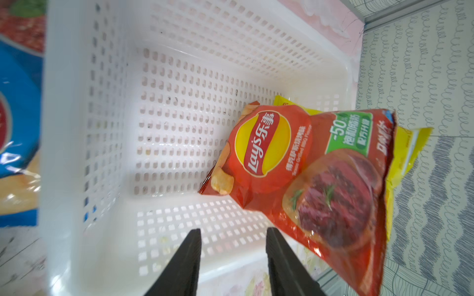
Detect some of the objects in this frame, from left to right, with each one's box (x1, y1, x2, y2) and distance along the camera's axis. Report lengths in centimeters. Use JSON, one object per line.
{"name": "white plastic basket", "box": [39, 0, 355, 296], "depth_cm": 20.6}
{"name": "red chip bag", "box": [199, 102, 395, 296], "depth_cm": 14.9}

